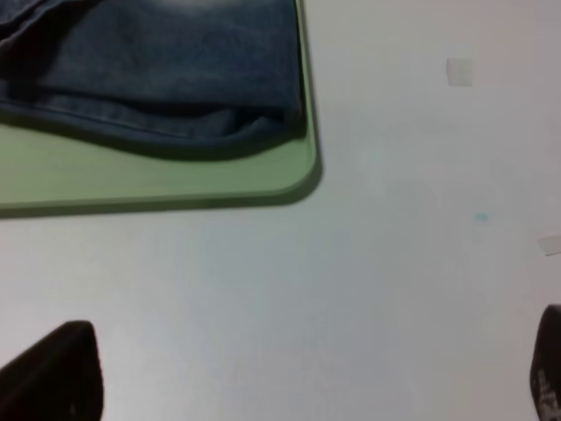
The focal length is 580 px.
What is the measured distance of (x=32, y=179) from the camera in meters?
0.393

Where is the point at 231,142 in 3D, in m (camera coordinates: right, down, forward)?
(-0.033, -0.046, 0.391)

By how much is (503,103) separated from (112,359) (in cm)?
32.2

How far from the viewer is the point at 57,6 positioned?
0.378 metres

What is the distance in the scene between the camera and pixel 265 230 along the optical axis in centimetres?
37.5

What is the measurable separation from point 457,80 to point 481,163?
7.6cm

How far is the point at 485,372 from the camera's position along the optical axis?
331mm

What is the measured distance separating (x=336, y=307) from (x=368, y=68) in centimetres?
19.8

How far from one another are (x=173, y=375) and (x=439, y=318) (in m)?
0.158

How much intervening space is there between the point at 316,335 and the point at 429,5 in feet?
0.986

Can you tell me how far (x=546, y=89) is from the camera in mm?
439

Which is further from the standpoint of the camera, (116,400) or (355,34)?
(355,34)

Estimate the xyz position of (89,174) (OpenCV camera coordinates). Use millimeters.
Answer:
(-128, -24, 393)

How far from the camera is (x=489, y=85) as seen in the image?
44.0 cm

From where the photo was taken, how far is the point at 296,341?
13.34 inches

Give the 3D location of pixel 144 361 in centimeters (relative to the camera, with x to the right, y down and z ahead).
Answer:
(-7.7, 8.5, 33.3)

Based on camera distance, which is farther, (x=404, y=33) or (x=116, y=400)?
(x=404, y=33)

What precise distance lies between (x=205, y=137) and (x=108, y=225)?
85 mm

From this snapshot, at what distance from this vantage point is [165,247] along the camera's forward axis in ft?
1.209

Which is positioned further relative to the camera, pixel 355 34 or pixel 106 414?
pixel 355 34

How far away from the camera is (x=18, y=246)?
0.369 metres
